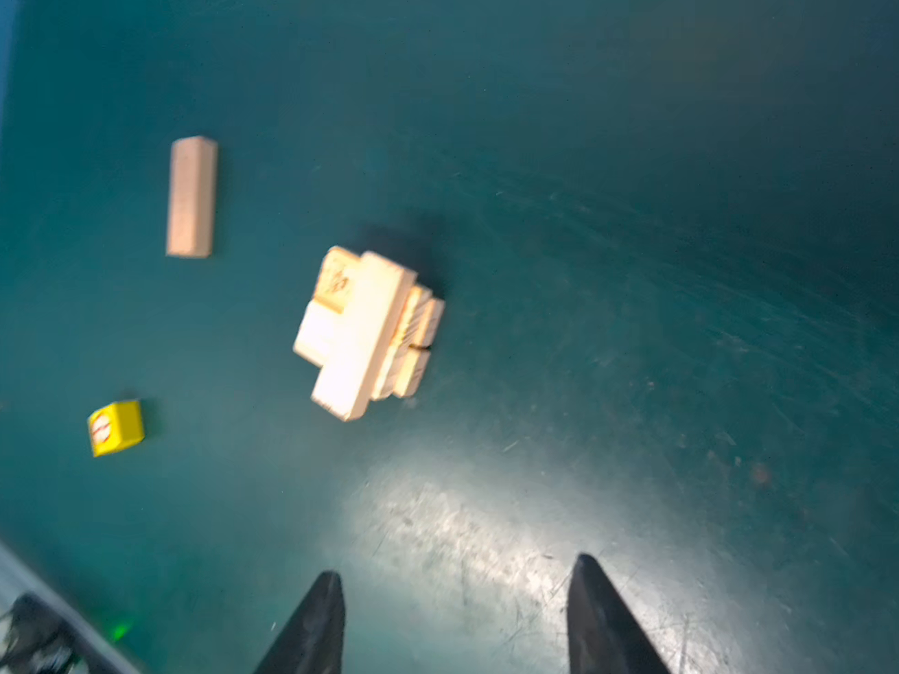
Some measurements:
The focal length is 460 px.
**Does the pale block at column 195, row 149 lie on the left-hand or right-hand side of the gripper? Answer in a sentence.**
In this image, the pale block at column 195, row 149 sits on the gripper's left.

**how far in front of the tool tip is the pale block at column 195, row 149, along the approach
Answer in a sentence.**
Along the tool axis, the pale block at column 195, row 149 sits beyond the tool tip by 27.3 cm.

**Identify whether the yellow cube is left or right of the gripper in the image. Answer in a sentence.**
Aligning the TCP with the yellow cube requires a shift to the left.

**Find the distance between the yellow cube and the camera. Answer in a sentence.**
The estimated depth of the yellow cube from the camera is 34.1 cm.

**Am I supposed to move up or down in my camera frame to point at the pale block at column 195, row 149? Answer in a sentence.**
From the wrist cam's viewpoint, getting the tool on the pale block at column 195, row 149 means going up.

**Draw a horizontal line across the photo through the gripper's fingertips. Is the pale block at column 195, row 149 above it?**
Yes.

